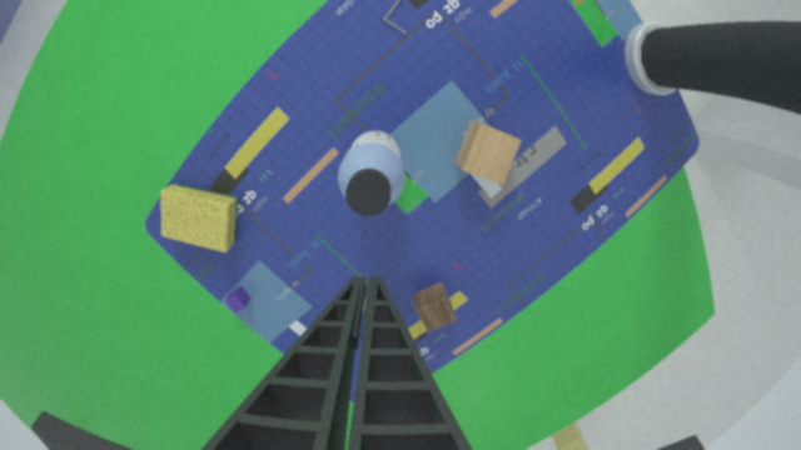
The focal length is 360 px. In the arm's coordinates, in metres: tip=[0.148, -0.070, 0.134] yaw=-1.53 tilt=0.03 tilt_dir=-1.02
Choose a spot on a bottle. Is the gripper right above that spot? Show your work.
Bottle: pixel (372, 183)
Going straight down, the gripper lands at: (376, 188)
Offset right in the picture ≈ -0.003 m
Offset up in the picture ≈ 0.004 m
Picture right, in the arm's axes = (cos(yaw), sin(yaw)) = (cos(-1.53), sin(-1.53)) = (0.041, -0.999)
Picture up, in the arm's axes = (-sin(yaw), cos(yaw)) = (0.999, 0.041)
Move = offset right * picture right + offset up * picture up = -0.003 * (0.041, -0.999) + 0.004 * (0.999, 0.041) = (0.004, 0.003) m
Target = tip + move = (0.148, -0.070) + (0.004, 0.003) = (0.152, -0.067) m
Length of the move = sqrt(0.004^2 + 0.003^2) = 0.005 m
Lined up (within 0.02 m)? 0.005 < 0.02, so yes
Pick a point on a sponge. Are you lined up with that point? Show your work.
Sponge: pixel (199, 216)
Going straight down, the gripper lands at: (376, 188)
Offset right in the picture ≈ -0.200 m
Offset up in the picture ≈ -0.058 m
Picture right, in the arm's axes = (cos(yaw), sin(yaw)) = (cos(-1.53), sin(-1.53)) = (0.041, -0.999)
Picture up, in the arm's axes = (-sin(yaw), cos(yaw)) = (0.999, 0.041)
Move = offset right * picture right + offset up * picture up = -0.200 * (0.041, -0.999) + (-0.058) * (0.999, 0.041) = (-0.066, 0.197) m
Target = tip + move = (0.148, -0.070) + (-0.066, 0.197) = (0.082, 0.127) m
Length of the move = sqrt((-0.066)^2 + 0.197^2) = 0.208 m
Lined up (within 0.02 m)? 0.208 >= 0.02, so no
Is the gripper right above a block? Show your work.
Block: pixel (487, 153)
Going straight down, the gripper lands at: (376, 188)
Offset right in the picture ≈ 0.102 m
Offset up in the picture ≈ 0.006 m
Picture right, in the arm's axes = (cos(yaw), sin(yaw)) = (cos(-1.53), sin(-1.53)) = (0.041, -0.999)
Picture up, in the arm's axes = (-sin(yaw), cos(yaw)) = (0.999, 0.041)
Move = offset right * picture right + offset up * picture up = 0.102 * (0.041, -0.999) + 0.006 * (0.999, 0.041) = (0.010, -0.102) m
Target = tip + move = (0.148, -0.070) + (0.010, -0.102) = (0.158, -0.172) m
Length of the move = sqrt(0.010^2 + (-0.102)^2) = 0.102 m
Lined up (within 0.02 m)? 0.102 >= 0.02, so no
